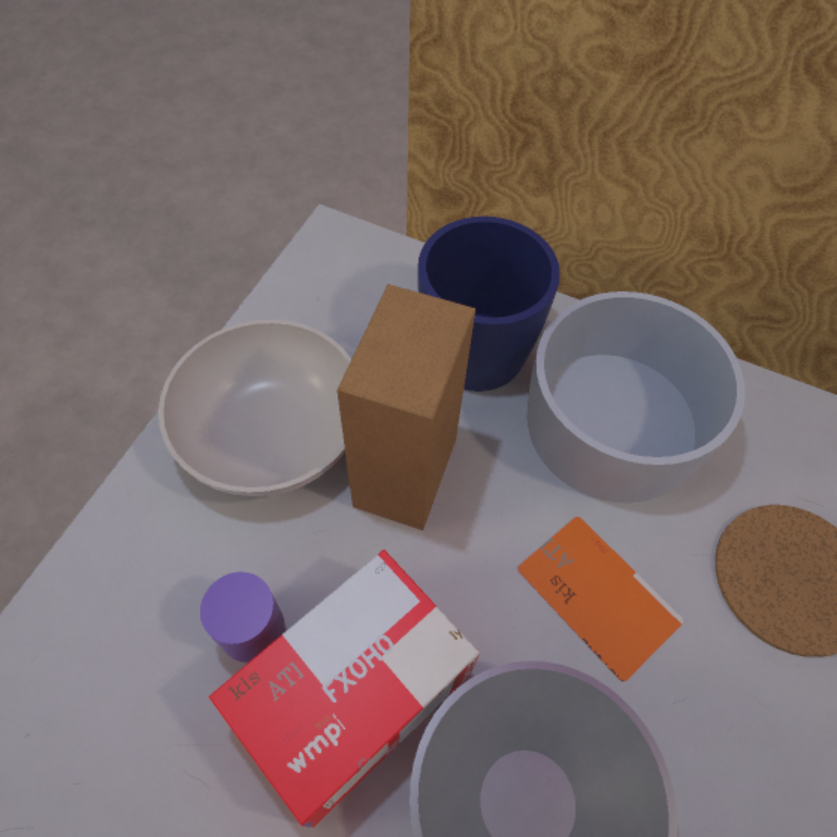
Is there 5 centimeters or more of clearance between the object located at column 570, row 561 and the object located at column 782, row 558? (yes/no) no
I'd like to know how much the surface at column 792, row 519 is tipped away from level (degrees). about 0 degrees
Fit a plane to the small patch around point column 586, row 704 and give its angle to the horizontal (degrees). about 54 degrees
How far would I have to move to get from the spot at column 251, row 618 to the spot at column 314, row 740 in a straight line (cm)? about 7 centimeters
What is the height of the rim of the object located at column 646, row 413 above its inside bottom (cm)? about 6 centimeters
